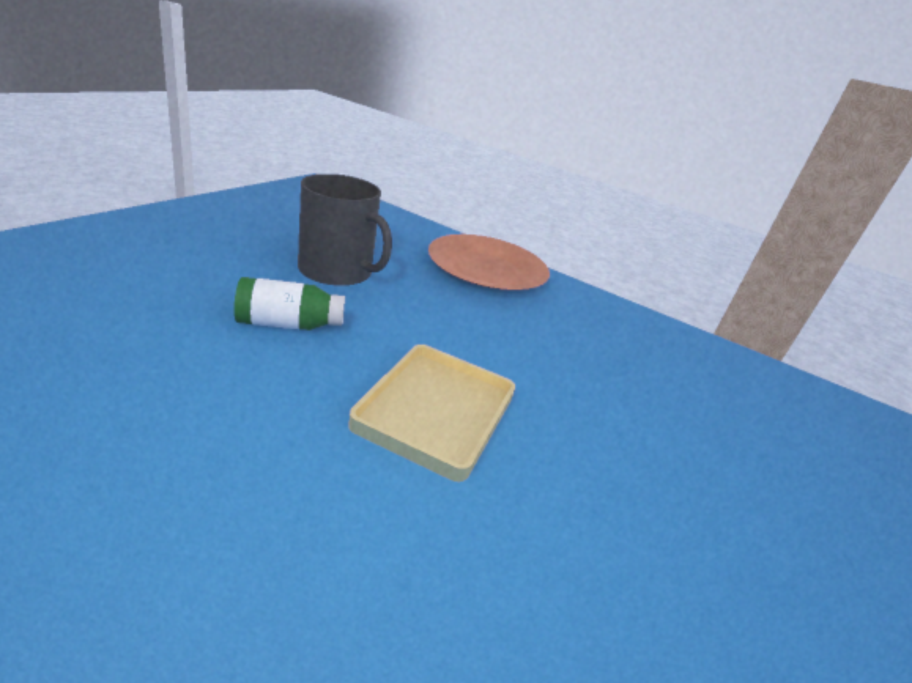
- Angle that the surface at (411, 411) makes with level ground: 0 deg
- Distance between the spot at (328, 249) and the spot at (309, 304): 11.1 centimeters
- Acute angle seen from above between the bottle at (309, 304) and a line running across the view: 6 deg
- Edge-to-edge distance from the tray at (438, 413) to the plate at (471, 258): 15.8 centimeters
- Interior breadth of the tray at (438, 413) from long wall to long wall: 9.6 centimeters
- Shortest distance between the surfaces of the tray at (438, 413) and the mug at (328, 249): 12.6 centimeters
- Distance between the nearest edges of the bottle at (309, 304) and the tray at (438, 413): 7.3 centimeters
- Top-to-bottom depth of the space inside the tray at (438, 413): 1.1 centimeters
